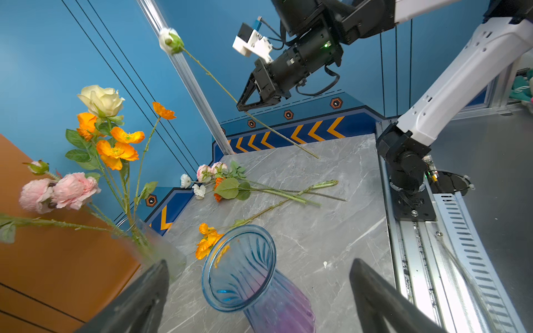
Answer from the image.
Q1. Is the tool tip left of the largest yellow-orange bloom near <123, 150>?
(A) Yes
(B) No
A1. B

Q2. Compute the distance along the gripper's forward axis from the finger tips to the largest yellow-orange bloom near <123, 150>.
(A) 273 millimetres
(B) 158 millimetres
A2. A

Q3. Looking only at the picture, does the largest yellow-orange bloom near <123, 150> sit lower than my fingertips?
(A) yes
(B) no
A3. B

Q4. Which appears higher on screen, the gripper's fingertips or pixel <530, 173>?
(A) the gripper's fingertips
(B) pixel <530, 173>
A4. B

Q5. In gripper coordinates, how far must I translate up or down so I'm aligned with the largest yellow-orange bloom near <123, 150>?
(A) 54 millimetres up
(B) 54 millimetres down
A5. B

